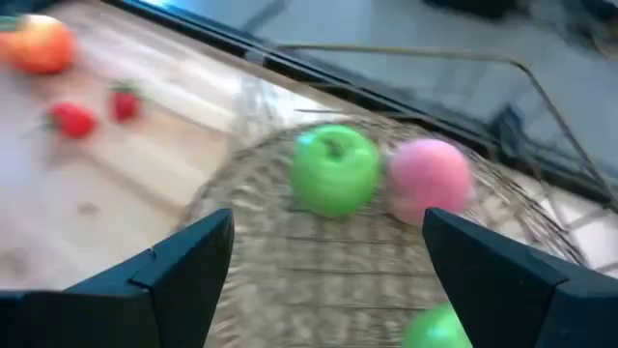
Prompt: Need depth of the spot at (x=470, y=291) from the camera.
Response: The spot at (x=470, y=291) sits about 84 mm away.

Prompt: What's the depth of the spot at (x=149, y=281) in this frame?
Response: I'd estimate 61 mm.

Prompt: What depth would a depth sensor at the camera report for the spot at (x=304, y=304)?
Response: About 256 mm from the camera.

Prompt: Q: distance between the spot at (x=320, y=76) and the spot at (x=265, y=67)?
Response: Close to 83 mm.

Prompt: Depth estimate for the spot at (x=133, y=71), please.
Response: About 431 mm from the camera.

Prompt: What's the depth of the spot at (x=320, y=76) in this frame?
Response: Somewhere near 417 mm.

